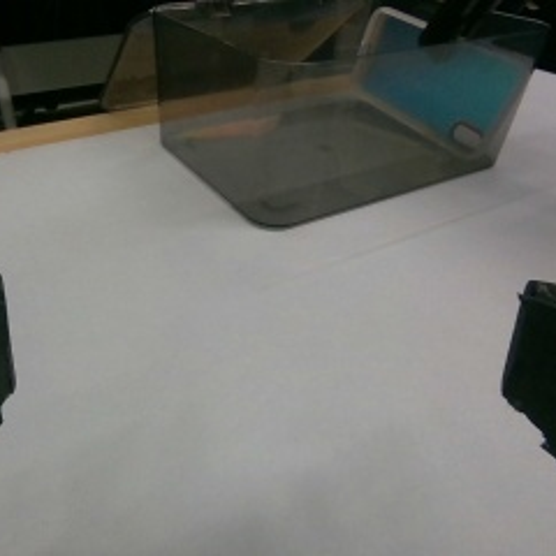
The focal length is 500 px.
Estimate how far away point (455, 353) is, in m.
0.230
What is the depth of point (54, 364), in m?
0.219
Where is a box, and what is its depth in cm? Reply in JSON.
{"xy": [325, 114], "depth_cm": 27.1}
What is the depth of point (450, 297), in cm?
26.1
